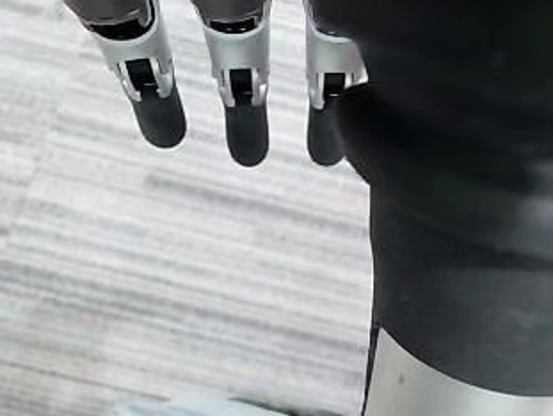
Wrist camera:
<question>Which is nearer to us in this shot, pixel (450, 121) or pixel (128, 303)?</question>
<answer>pixel (450, 121)</answer>
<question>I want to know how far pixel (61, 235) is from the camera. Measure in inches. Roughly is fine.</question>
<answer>24</answer>
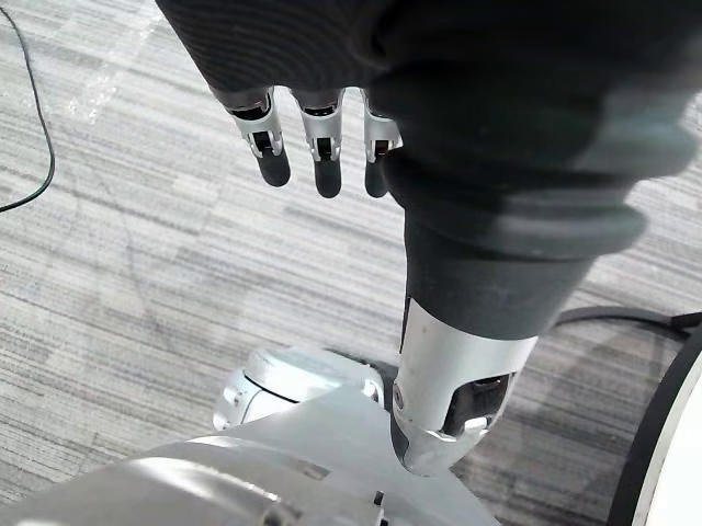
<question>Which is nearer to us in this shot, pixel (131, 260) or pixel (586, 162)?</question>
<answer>pixel (586, 162)</answer>
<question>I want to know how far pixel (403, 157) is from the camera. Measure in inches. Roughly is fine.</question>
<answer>2</answer>
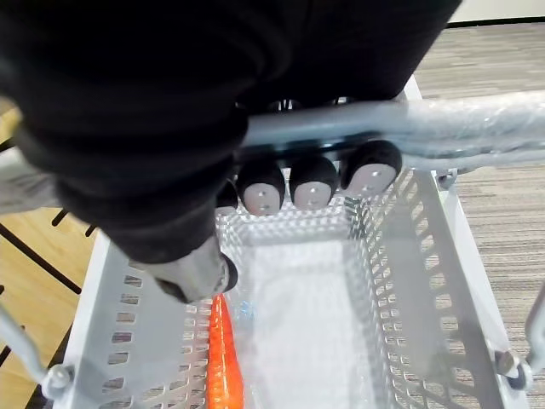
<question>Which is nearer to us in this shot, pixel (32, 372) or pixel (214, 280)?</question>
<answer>pixel (214, 280)</answer>
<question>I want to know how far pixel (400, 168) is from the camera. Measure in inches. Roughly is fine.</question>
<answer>3</answer>
